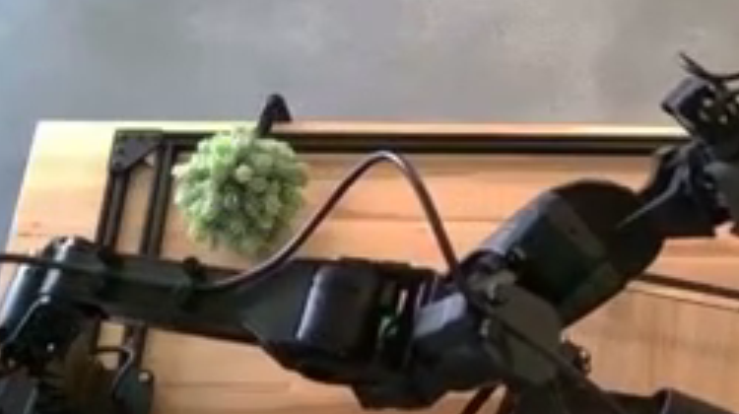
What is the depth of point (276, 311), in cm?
58.9
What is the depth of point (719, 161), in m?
0.695
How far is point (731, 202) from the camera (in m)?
0.695
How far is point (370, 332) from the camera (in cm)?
59.1
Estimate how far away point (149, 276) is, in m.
0.616
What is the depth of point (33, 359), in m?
0.677
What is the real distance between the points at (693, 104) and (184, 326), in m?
0.419
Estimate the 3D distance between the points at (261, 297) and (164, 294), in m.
0.067
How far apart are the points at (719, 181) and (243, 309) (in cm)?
35.0
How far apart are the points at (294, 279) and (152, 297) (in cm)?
9.6
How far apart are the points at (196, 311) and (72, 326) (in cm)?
11.0
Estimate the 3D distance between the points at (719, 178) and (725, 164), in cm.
1.2
